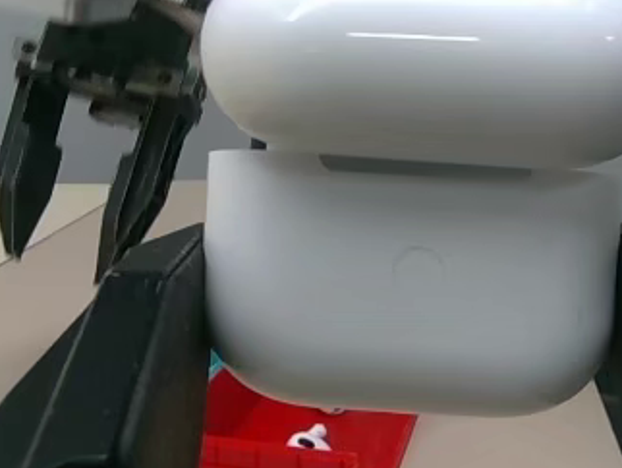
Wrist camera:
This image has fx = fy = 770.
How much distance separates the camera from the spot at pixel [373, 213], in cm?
8.6 cm
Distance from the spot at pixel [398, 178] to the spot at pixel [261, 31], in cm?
2.3 cm
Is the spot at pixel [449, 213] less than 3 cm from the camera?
no
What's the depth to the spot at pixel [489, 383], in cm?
8.6 cm
